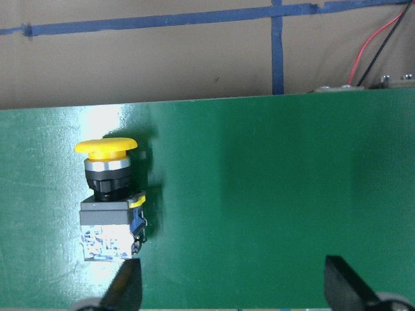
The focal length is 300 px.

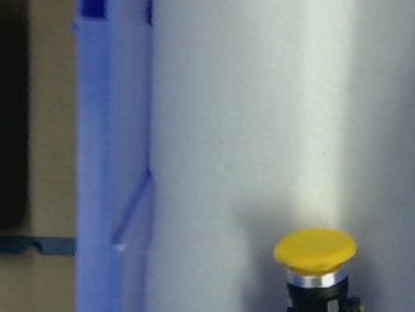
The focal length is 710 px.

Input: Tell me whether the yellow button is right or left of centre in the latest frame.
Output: right
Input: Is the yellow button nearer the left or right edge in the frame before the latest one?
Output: left
